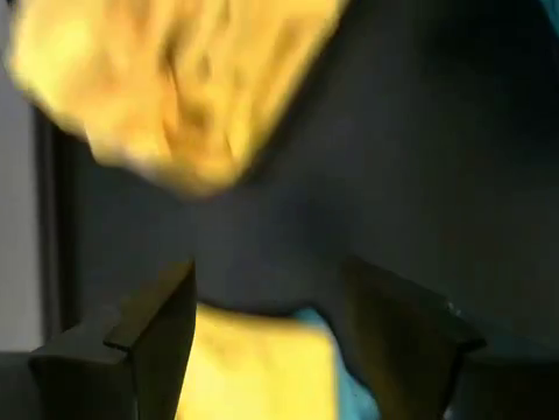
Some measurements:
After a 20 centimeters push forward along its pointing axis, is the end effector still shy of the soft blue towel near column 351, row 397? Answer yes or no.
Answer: No.
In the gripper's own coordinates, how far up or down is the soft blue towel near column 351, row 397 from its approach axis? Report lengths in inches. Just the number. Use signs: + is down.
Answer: 6.8
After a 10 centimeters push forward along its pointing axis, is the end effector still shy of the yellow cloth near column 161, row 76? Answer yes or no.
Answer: Yes.
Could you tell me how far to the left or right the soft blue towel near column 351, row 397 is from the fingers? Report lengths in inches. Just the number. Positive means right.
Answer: 3.0
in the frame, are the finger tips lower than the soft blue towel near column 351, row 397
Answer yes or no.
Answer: No.
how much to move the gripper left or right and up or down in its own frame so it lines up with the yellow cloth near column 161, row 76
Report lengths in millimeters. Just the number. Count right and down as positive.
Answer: -55, -56
